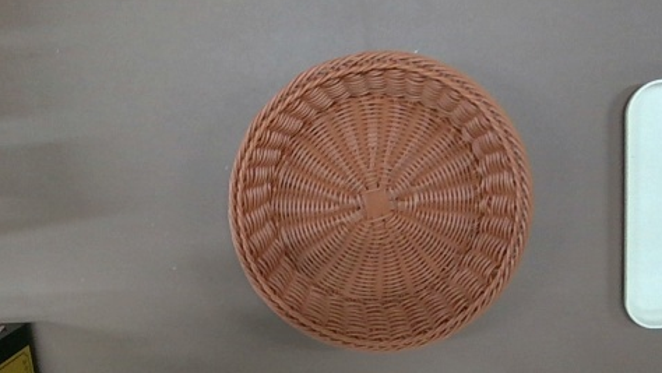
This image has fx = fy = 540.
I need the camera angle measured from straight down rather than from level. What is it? around 6°
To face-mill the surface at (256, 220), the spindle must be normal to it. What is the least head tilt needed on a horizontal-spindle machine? around 31°
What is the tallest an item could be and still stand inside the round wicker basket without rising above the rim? around 1.8 inches
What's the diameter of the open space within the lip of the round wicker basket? around 10.8 inches
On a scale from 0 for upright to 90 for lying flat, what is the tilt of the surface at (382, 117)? around 89°
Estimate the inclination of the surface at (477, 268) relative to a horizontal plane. around 47°
